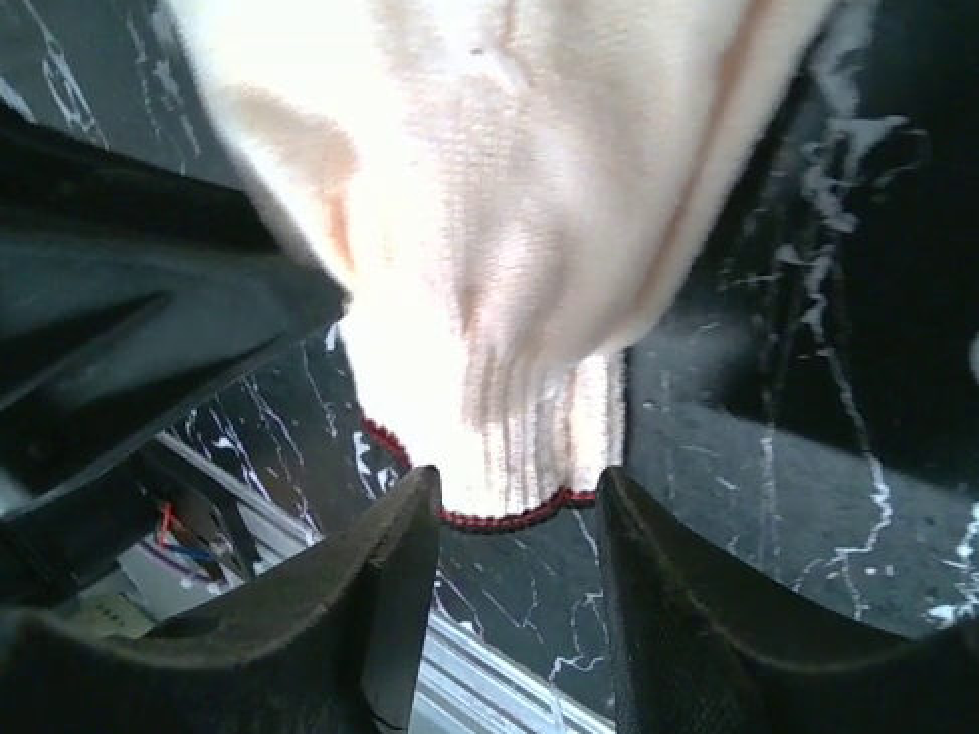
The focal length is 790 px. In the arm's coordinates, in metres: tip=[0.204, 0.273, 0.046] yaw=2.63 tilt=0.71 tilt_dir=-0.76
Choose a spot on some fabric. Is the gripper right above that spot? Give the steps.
Fabric: at (493, 99)
Going straight down, the gripper lands at: (604, 407)
Error right in the picture ≈ -0.013 m
Error up in the picture ≈ 0.067 m
Picture right, in the arm's axes = (cos(yaw), sin(yaw)) = (cos(2.63), sin(2.63)) = (-0.872, 0.490)
Picture up, in the arm's axes = (-sin(yaw), cos(yaw)) = (-0.490, -0.872)
Move = error right · picture right + error up · picture up = -0.013 · (-0.872, 0.490) + 0.067 · (-0.490, -0.872) = (-0.021, -0.065) m
Goal = tip + move = (0.204, 0.273) + (-0.021, -0.065) = (0.183, 0.208) m
Distance to move = √((-0.021)² + (-0.065)²) = 0.068 m
Lined up (within 0.02 m)? 0.068 ≥ 0.02, so no
